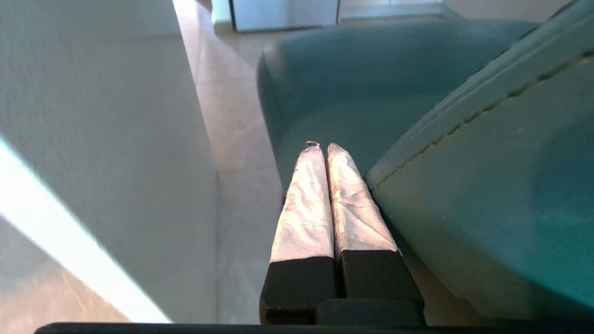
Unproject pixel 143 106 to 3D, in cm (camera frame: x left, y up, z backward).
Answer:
(20.0, 8.3, -38.3)

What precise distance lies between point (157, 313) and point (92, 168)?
0.759ft

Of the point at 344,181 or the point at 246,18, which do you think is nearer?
the point at 344,181

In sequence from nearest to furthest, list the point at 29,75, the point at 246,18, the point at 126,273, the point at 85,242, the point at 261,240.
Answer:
the point at 29,75 < the point at 85,242 < the point at 126,273 < the point at 261,240 < the point at 246,18

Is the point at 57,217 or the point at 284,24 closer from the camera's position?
the point at 57,217

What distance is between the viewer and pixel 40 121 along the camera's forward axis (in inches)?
7.53

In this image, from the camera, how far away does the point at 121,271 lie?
0.296m

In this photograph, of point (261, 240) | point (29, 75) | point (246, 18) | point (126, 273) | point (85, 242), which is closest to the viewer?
point (29, 75)

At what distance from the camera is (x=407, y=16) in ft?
6.646

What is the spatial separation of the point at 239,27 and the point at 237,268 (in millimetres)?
1481

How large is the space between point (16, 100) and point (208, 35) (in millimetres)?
1869

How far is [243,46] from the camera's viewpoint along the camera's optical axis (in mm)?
1732

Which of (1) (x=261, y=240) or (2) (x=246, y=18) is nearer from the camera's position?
(1) (x=261, y=240)

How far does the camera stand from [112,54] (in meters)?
0.306

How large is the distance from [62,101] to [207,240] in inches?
22.48

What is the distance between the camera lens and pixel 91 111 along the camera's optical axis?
10.00 inches

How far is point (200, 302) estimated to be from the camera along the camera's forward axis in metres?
0.593

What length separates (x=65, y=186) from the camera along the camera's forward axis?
213mm

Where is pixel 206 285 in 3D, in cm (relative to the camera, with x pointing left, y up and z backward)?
(20.9, -25.9, -67.6)

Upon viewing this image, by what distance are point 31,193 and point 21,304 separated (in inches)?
31.99

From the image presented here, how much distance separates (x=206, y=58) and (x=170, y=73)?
1.192 meters

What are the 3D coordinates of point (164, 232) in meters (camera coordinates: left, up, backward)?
(0.193, -0.087, -0.427)

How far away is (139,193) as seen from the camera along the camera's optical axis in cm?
35.1
